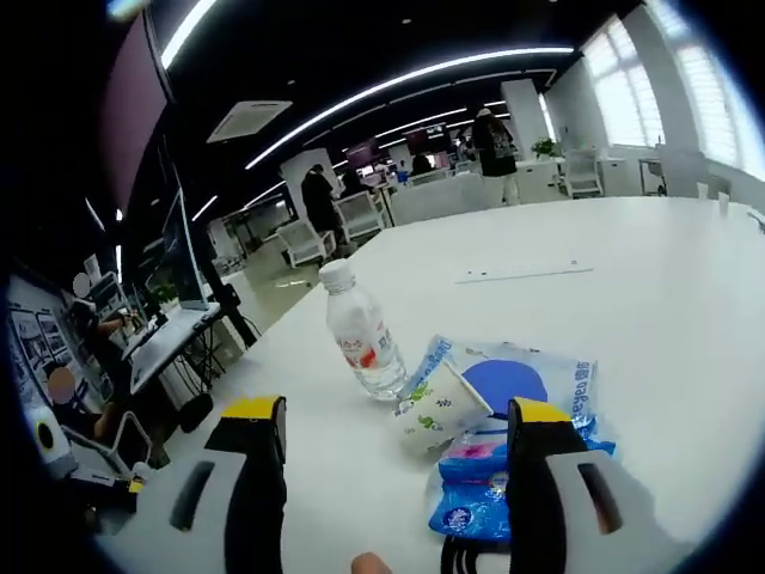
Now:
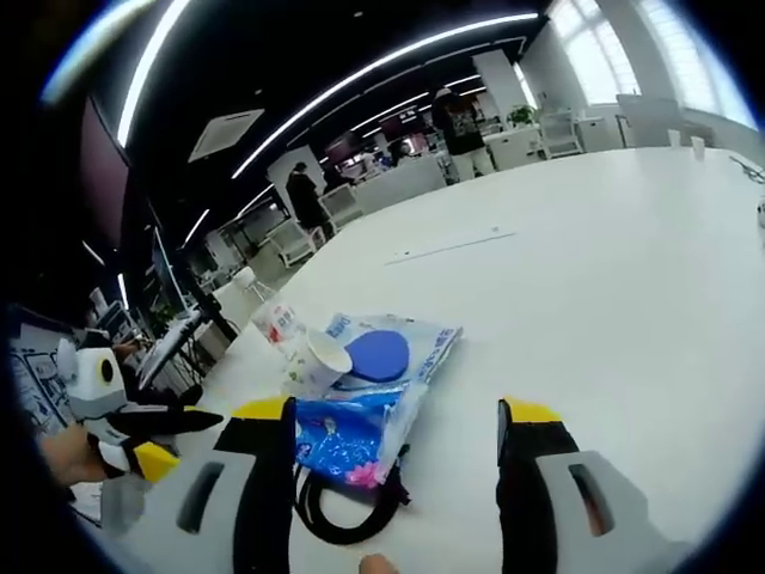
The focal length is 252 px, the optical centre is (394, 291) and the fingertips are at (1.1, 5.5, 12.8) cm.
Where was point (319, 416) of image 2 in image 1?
[483, 473]
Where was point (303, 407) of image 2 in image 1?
[453, 465]
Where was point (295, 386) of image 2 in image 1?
[427, 433]
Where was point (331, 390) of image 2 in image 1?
[467, 435]
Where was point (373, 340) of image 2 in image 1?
[495, 370]
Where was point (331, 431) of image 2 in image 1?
[501, 488]
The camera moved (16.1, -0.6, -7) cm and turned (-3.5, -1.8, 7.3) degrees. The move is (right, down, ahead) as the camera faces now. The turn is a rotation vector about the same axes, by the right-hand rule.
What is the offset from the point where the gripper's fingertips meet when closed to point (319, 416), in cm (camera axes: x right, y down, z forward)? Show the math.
Match in image 1: (483, 473)
Lens distortion: too large to triangulate
Depth by eye ≈ 21.7 cm
Right of the camera ≈ -7.3 cm
Down from the camera ≈ 12.2 cm
Offset = (right, down, depth) - fingertips = (-7.3, 12.2, 21.7) - (1.1, 5.5, 12.8) = (-8.4, 6.7, 8.9) cm
Would closing now pinch that exact spot? no
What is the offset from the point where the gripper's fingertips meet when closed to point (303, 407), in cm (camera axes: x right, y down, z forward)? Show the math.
Match in image 1: (453, 465)
Lens distortion: too large to triangulate
Depth by eye ≈ 21.9 cm
Right of the camera ≈ -9.0 cm
Down from the camera ≈ 11.4 cm
Offset = (right, down, depth) - fingertips = (-9.0, 11.4, 21.9) - (1.1, 5.5, 12.8) = (-10.1, 5.9, 9.1) cm
Would closing now pinch that exact spot? no
